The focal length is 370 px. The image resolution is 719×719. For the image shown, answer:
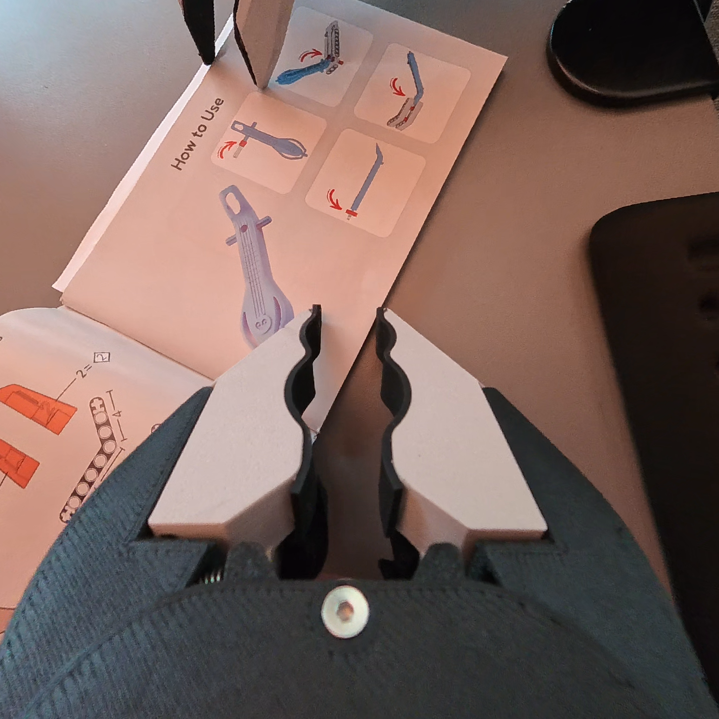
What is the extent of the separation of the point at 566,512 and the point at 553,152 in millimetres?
163

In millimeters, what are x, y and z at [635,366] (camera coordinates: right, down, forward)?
(104, 3, 146)

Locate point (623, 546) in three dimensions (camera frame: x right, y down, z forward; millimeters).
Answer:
(42, 30, 62)

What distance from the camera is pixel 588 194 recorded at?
0.539 ft

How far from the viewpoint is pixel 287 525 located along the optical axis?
0.238 ft

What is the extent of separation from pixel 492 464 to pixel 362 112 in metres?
0.167

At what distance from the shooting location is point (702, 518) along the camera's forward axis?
0.132 meters

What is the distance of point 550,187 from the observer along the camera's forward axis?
0.165 meters

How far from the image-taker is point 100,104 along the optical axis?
0.575ft

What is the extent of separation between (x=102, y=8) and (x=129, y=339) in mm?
177

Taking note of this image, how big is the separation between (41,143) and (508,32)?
229 millimetres

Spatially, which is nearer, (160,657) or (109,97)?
(160,657)

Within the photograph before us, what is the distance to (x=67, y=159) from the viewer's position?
171mm

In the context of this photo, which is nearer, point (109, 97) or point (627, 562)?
point (627, 562)

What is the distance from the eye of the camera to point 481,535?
0.064m

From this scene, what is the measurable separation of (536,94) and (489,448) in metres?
0.177

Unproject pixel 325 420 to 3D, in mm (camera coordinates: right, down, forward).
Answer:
(-15, 25, 152)

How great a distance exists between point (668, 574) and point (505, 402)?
0.379 feet

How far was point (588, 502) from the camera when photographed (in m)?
0.069

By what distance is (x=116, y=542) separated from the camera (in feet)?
0.197
